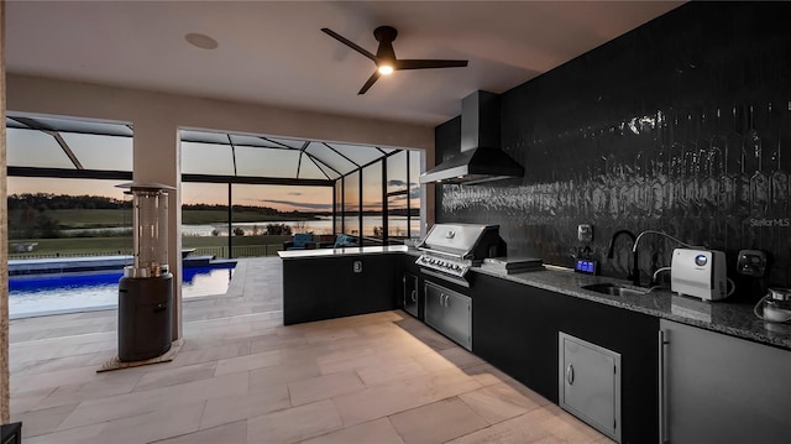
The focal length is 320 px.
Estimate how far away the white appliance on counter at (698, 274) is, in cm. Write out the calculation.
Opposite edges: (670, 274), (727, 274)
Real size ≈ 31.5 cm
Size in the image = 727 - 670 = 57 px
Distance from the camera = focal length × real size / size in the image = 320 × 31.5 / 57 = 176.8 cm
